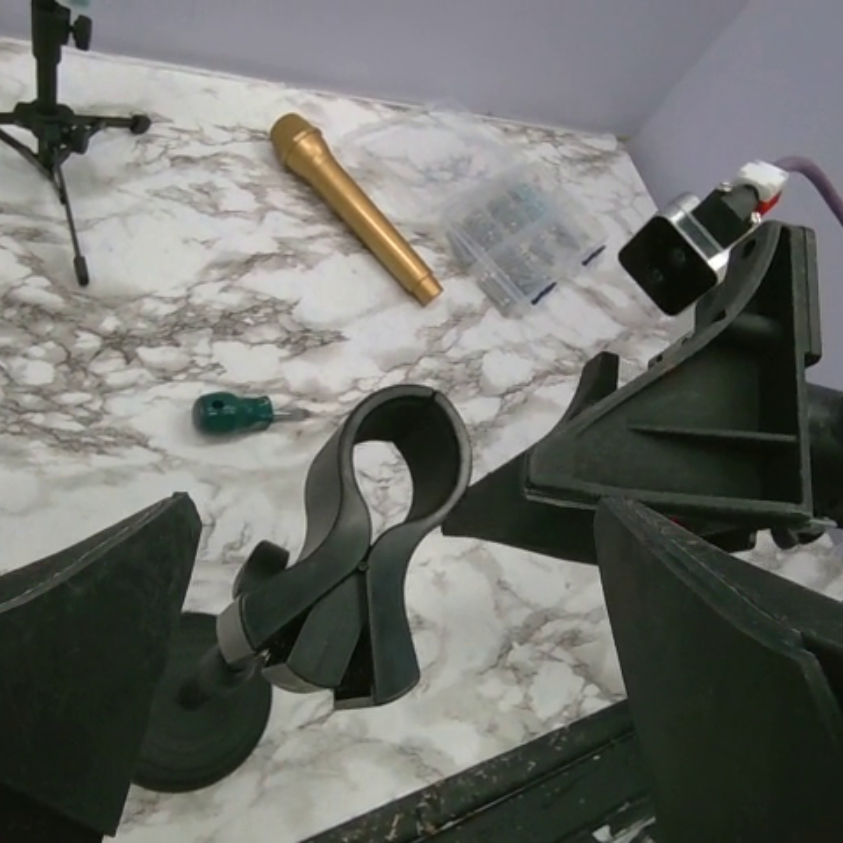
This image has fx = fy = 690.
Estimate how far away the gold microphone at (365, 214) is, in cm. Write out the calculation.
True size ≈ 23.2 cm
Opposite edges: (276, 122), (440, 290)
Size in pixels = sqrt((440 - 276)^2 + (290 - 122)^2) = 235 px
Distance = focal length * true size / size in pixels = 690 * 23.2 / 235 = 68.1 cm
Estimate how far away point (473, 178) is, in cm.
83.2
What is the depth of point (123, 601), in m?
0.112
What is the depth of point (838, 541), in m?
0.851
